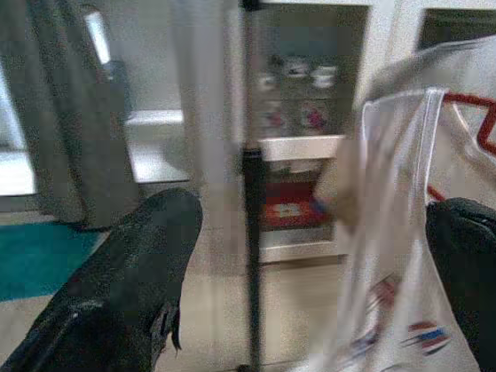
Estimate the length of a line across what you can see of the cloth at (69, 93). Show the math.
Physical span ~ 23.7 cm
Edge pixels: (15, 108), (110, 83)
Span in the image = sqrt((110 - 15)**2 + (108 - 83)**2) = 98 px
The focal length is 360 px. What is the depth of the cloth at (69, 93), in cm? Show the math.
Depth = focal length * physical span / span in the image = 360 * 23.7 / 98 = 87.1 cm
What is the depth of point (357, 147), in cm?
46.2
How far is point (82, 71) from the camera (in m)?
0.885
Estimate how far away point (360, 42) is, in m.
0.805
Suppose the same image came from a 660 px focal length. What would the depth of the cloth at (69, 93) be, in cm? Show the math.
Depth = focal length * physical span / span in the image = 660 * 23.7 / 98 = 159.6 cm
